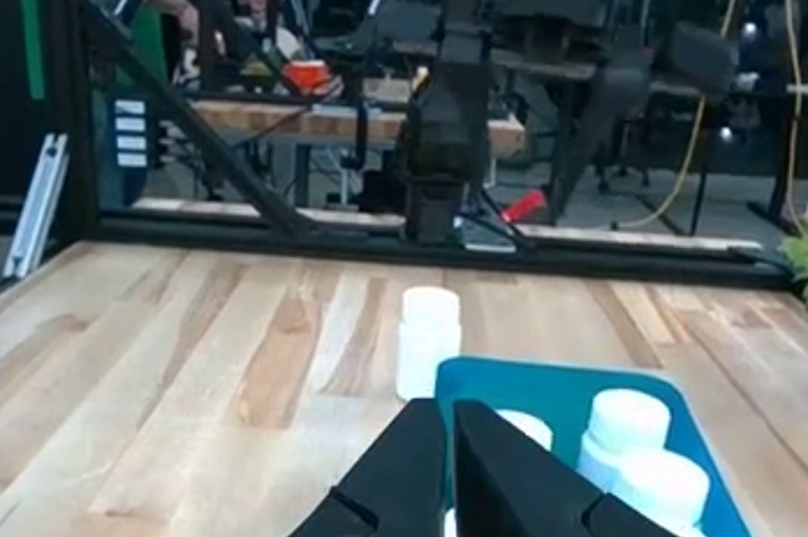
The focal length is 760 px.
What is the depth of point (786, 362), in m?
0.597
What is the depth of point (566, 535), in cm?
6.7
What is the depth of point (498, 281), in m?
0.734
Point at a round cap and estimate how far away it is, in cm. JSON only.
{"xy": [630, 415], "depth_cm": 30.4}
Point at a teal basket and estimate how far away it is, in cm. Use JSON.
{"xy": [547, 392], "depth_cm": 40.2}
